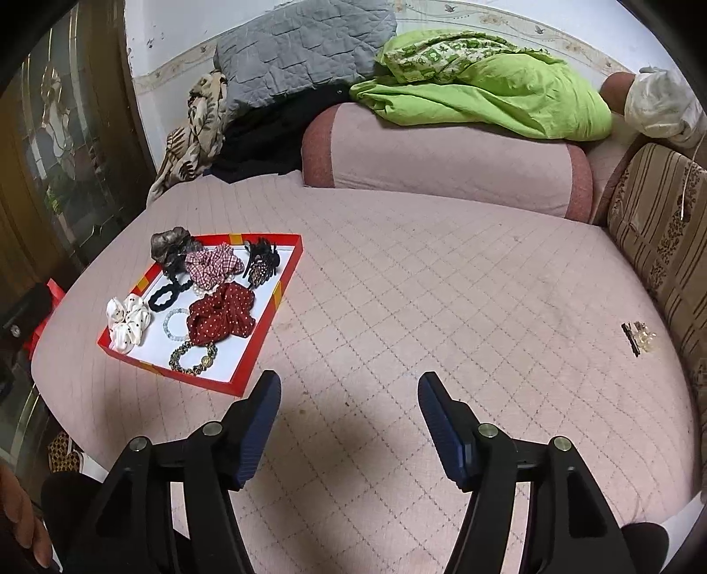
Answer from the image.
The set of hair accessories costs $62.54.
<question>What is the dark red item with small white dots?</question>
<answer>A hair scrunchie</answer>
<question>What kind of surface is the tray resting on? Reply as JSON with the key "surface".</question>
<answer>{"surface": "quilted bed or sofa"}</answer>
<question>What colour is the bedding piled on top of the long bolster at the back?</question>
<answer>The bedding on top of the bolster is bright green.</answer>
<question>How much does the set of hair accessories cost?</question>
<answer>$62.54</answer>
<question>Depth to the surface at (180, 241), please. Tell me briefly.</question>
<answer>Looks like 412 millimetres.</answer>
